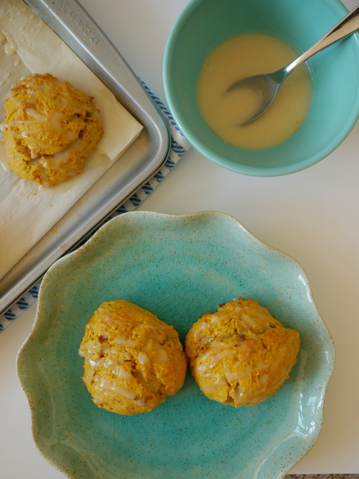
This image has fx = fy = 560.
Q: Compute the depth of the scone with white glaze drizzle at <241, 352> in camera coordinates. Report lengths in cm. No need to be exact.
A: Approx. 38 centimetres.
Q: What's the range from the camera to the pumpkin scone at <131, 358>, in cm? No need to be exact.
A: Approx. 39 centimetres.
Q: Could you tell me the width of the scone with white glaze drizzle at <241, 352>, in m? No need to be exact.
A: Approx. 0.07 metres.
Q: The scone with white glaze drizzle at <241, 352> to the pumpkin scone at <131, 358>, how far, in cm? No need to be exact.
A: Approx. 8 centimetres.
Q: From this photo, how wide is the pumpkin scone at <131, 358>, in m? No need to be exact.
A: Approx. 0.07 metres.
